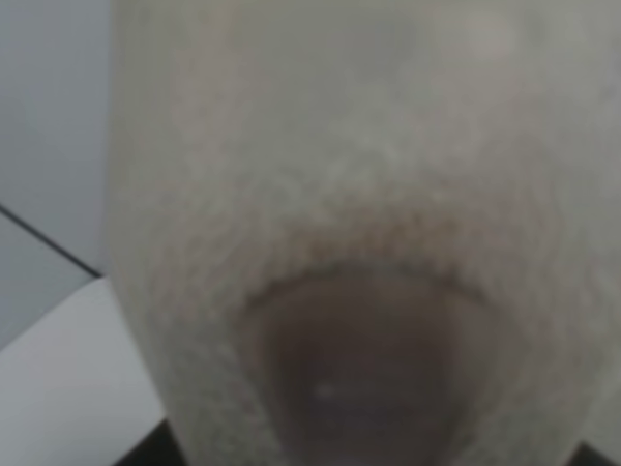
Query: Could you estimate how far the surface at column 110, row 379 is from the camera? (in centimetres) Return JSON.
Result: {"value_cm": 30.0}
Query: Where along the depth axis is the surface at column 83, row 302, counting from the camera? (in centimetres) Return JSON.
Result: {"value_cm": 33.0}
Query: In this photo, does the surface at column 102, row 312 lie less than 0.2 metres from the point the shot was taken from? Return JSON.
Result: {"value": false}
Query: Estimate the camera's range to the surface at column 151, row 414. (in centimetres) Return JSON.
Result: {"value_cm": 28.5}
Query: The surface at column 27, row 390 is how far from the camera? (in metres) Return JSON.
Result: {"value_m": 0.311}
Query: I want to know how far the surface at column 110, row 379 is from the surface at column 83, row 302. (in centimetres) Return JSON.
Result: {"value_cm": 5.0}
